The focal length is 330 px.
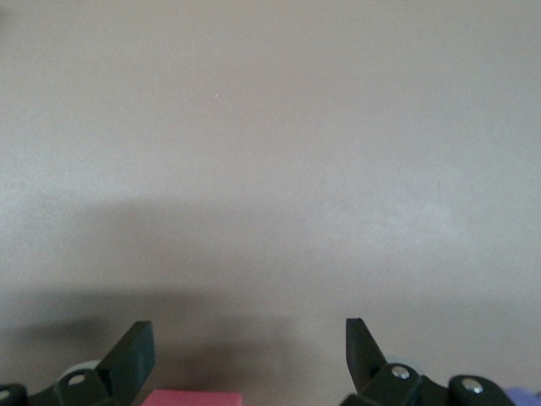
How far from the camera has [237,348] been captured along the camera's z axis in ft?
0.753

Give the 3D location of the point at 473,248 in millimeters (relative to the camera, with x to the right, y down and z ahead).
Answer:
(151, 33, 244)

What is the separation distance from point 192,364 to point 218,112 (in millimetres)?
188

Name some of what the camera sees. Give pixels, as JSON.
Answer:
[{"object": "red block", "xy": [190, 396]}]

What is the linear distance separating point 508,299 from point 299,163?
0.604 feet

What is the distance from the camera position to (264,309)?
0.234m

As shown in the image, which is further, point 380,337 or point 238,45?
point 238,45

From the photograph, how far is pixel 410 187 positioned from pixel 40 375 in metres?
0.300

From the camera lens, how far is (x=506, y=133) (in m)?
0.260

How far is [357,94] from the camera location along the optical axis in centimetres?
26.4

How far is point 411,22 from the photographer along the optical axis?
277 millimetres

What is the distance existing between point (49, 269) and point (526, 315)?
35.1cm

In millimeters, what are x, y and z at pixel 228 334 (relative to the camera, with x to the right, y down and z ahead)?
(-31, 92, 231)

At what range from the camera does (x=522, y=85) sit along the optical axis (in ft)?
0.878

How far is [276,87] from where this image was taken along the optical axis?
0.867 feet

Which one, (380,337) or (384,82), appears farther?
(384,82)

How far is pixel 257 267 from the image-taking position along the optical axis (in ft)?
0.784

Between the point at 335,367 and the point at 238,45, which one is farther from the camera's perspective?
the point at 238,45
